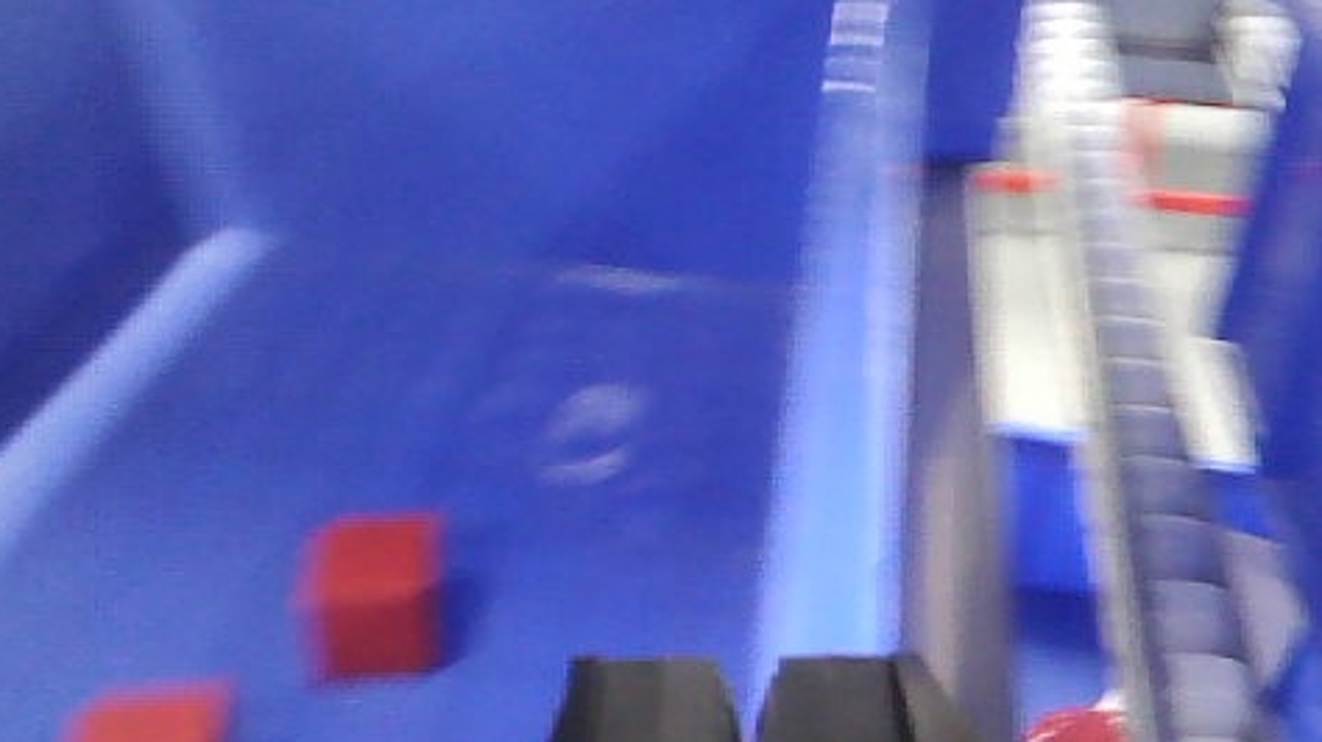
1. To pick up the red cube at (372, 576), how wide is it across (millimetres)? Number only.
41
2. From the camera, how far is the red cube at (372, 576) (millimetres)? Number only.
414
